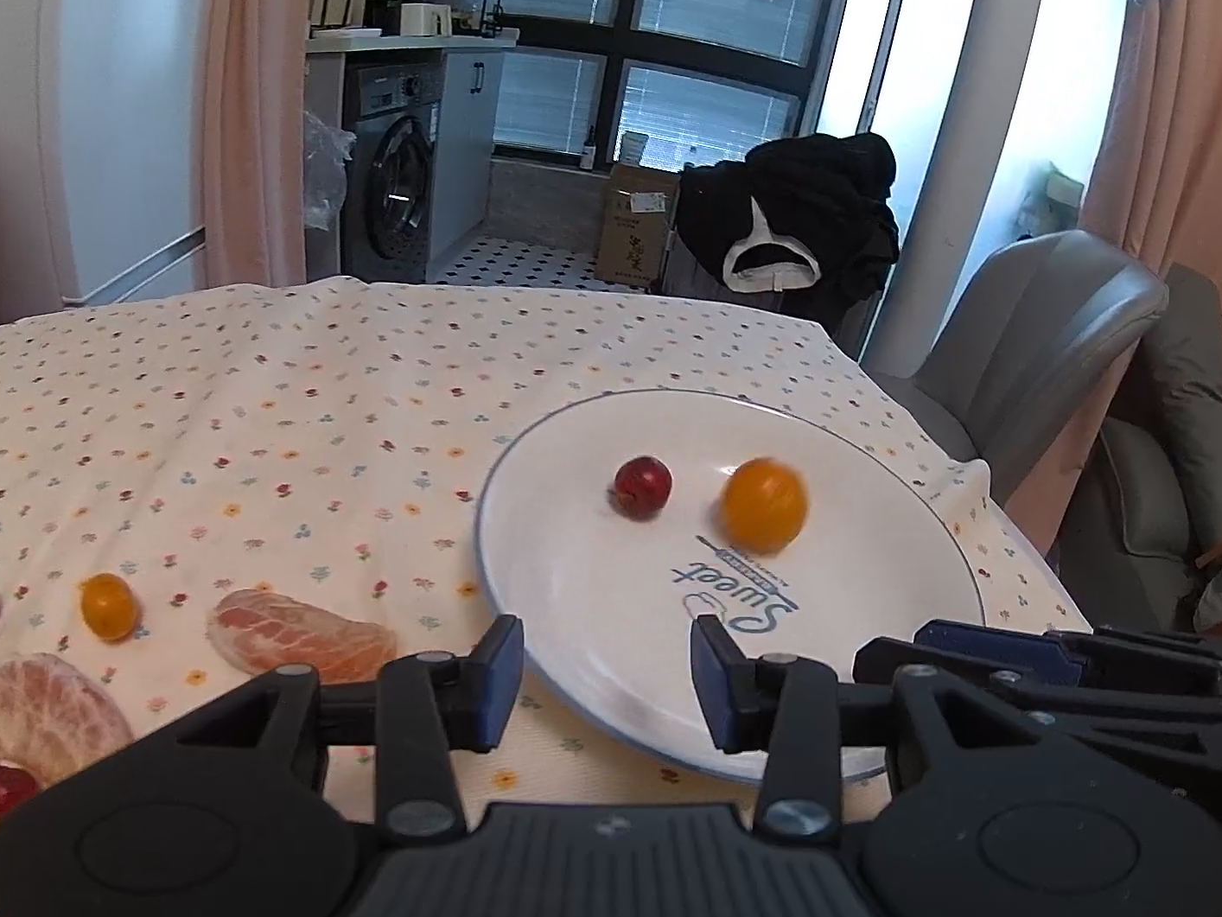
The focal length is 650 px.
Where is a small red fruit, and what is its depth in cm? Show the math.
Pixel: (642, 487)
Edges: (622, 513), (660, 462)
Size in pixels = sqrt((660 - 622)^2 + (513 - 462)^2) = 64 px
Actual size ≈ 2.8 cm
Distance = focal length * actual size / size in pixels = 650 * 2.8 / 64 = 28.4 cm
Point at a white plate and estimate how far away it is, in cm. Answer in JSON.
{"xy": [604, 592], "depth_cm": 24.7}
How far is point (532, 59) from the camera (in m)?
2.273
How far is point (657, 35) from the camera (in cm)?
214.7
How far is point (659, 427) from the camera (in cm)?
30.3
